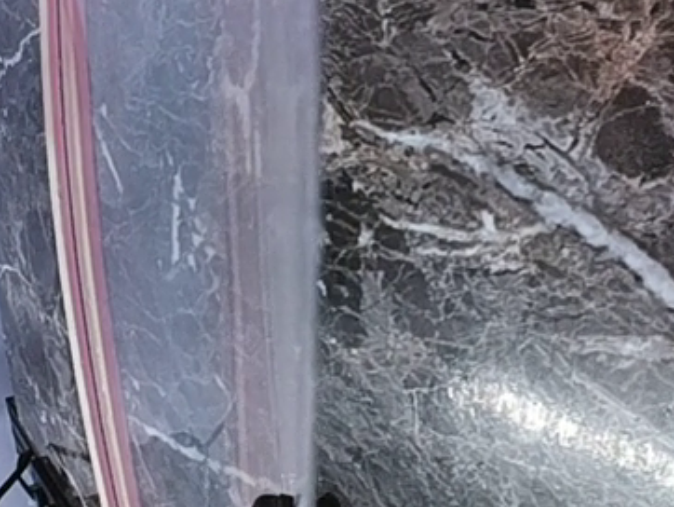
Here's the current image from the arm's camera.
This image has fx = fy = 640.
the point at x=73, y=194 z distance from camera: 11.7 inches
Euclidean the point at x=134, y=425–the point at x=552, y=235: 10.4 inches
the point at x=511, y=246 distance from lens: 5.2 inches
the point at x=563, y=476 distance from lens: 5.2 inches
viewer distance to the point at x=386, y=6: 5.7 inches
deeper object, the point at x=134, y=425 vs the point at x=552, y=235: The point at x=134, y=425
